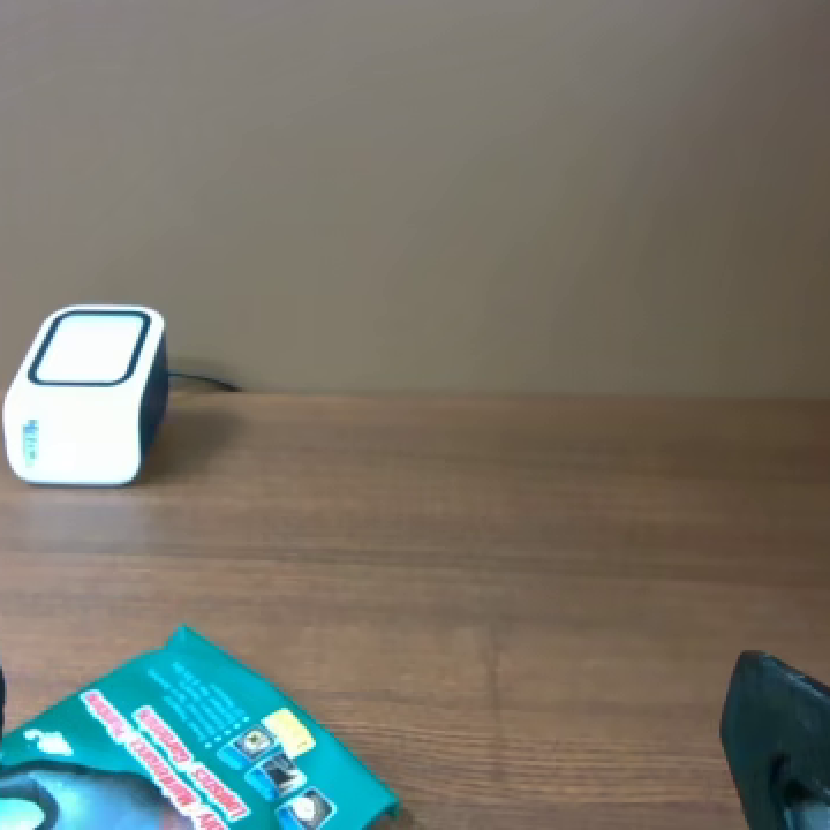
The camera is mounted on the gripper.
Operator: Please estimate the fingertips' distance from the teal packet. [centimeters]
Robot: 22.1
